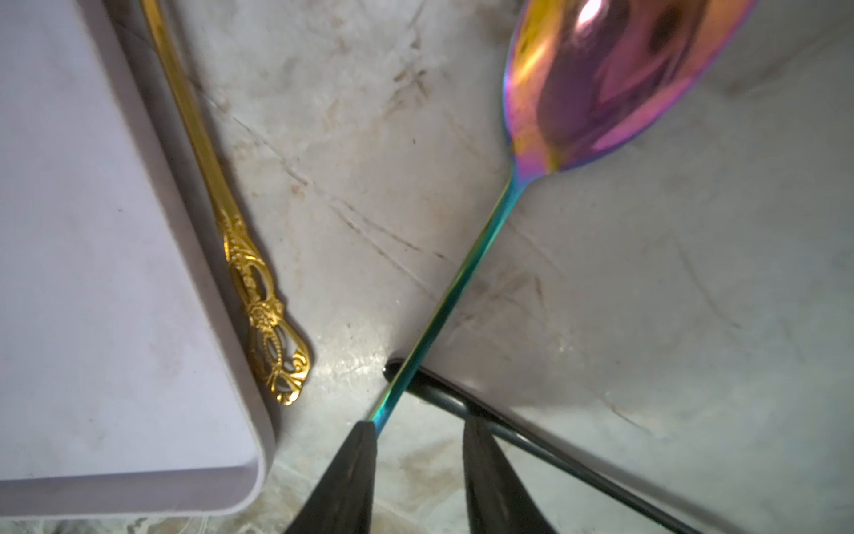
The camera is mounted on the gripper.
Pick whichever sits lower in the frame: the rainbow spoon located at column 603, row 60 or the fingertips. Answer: The fingertips.
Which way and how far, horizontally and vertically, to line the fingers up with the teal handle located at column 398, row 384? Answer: 8 millimeters left, 7 millimeters up.
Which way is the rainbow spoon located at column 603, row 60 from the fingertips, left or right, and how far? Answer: 35 millimeters right.
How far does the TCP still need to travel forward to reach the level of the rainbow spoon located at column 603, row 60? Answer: Approx. 6 millimeters.
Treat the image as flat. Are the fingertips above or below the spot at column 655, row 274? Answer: Below.
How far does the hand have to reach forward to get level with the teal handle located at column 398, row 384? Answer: Approx. 13 millimeters.
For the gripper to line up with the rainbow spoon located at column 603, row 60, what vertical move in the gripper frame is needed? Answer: 95 millimeters up.
